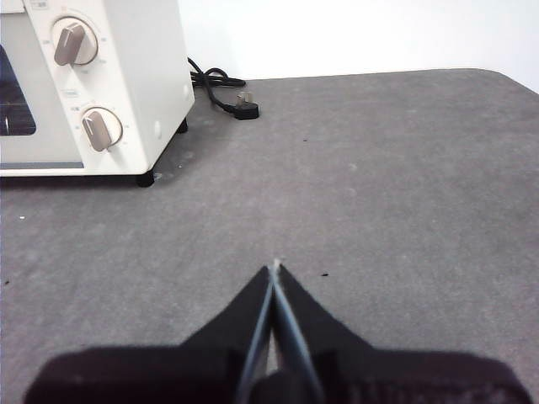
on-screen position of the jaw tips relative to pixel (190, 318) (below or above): Above.
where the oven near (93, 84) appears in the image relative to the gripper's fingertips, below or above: Above.
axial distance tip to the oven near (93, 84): 8.8 inches.
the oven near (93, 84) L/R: Left.
